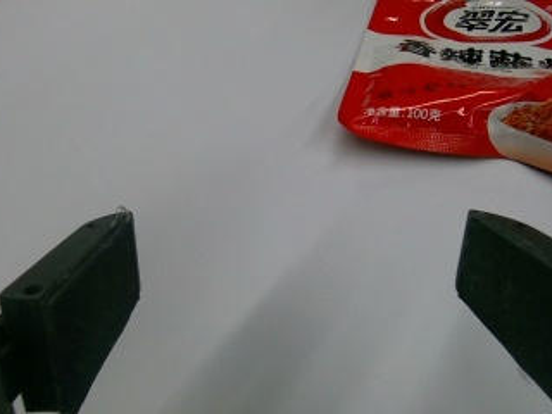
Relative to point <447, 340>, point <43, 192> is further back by 2 in.
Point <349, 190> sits 7 in from the camera.
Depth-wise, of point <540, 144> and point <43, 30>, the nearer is point <540, 144>.
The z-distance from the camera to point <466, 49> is 10 in.
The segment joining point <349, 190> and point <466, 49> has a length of 6 in.
